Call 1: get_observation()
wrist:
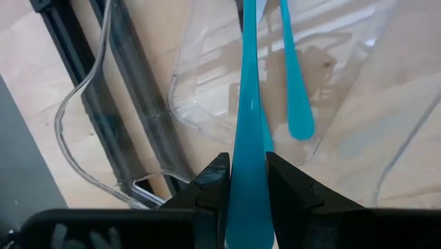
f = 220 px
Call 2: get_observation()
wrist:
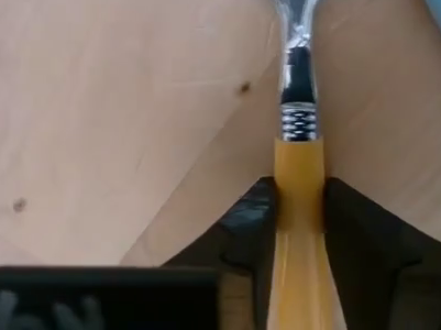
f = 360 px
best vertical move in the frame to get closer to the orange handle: down
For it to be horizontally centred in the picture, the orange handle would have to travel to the left.
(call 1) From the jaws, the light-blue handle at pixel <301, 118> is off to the right as seen in the photo.
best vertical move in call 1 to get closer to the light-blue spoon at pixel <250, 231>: down
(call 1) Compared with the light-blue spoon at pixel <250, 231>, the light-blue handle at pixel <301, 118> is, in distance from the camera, farther.
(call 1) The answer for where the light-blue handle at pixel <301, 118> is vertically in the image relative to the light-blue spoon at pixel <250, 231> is up.
